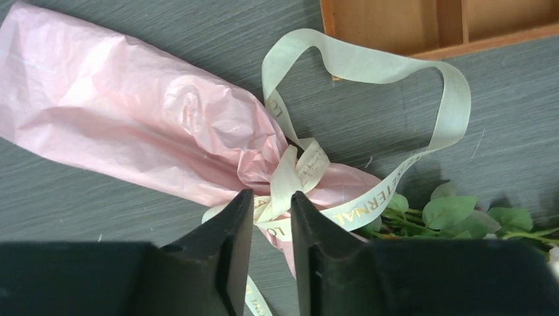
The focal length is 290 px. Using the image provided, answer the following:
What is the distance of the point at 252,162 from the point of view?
0.783 feet

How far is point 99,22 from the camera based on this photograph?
276mm

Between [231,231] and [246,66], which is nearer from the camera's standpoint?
[231,231]

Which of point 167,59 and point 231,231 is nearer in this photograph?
point 231,231

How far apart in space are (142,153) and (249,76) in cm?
12.0

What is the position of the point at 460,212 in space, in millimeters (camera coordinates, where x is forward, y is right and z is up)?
(229, 149, -41)

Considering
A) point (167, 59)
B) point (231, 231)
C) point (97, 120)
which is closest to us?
point (231, 231)

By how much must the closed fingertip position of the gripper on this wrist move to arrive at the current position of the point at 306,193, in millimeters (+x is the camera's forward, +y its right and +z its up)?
(74, 27, -7)

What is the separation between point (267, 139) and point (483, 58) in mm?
185

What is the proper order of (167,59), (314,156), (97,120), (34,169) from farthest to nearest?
(34,169) → (97,120) → (167,59) → (314,156)

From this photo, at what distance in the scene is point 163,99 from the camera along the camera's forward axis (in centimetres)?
25.9

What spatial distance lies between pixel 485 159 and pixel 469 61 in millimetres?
86

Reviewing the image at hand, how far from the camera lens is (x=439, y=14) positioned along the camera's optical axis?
0.712 feet

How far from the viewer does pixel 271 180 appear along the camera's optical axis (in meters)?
0.216

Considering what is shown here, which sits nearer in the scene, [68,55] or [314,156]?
[314,156]

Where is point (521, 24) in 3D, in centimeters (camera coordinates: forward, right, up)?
(21.3, 18.6, 10.4)

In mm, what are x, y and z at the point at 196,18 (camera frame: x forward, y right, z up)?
(258, -73, 130)

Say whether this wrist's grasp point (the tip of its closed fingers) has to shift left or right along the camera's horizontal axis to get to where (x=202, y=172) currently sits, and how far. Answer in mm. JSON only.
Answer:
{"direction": "left", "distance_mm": 61}

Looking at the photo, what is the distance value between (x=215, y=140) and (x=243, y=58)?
0.081 metres

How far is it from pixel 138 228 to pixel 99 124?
0.134 m

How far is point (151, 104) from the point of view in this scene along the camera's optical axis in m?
0.265

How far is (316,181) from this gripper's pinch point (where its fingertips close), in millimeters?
87

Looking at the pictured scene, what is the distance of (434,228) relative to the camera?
0.237 m

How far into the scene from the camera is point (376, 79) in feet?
0.665

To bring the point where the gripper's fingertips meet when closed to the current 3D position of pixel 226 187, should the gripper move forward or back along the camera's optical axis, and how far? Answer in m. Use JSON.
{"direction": "forward", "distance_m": 0.091}

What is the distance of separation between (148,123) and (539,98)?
34.0cm

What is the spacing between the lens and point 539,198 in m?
0.248
